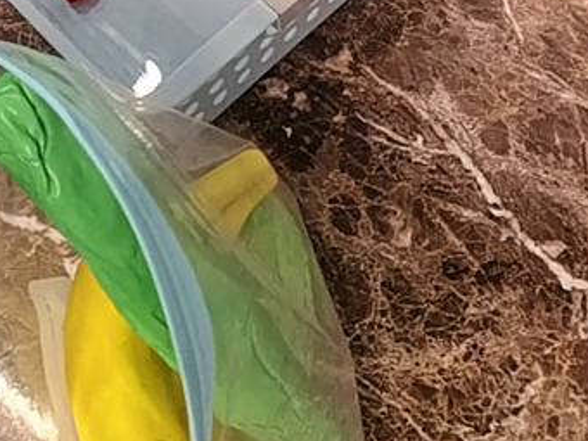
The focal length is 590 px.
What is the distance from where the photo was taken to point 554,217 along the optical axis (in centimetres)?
27.1

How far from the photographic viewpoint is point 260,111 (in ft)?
0.92

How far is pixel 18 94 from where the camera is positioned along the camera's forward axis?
0.12m

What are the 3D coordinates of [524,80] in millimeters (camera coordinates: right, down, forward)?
(119, -69, 282)

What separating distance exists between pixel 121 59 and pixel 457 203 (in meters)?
0.18

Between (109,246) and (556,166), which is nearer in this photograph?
(109,246)

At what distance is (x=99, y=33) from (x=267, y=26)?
0.13 meters

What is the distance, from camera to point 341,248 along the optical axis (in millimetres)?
270

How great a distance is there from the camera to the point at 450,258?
0.881ft

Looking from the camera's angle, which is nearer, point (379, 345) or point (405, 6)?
point (379, 345)

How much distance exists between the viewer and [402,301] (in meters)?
0.27

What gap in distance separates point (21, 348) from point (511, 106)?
265 mm

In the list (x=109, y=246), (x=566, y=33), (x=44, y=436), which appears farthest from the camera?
(x=566, y=33)

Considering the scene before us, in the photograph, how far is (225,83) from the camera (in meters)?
0.24

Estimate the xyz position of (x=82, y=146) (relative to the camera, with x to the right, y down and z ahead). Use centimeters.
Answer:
(-4.6, -1.6, 12.4)

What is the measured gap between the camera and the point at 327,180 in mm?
275
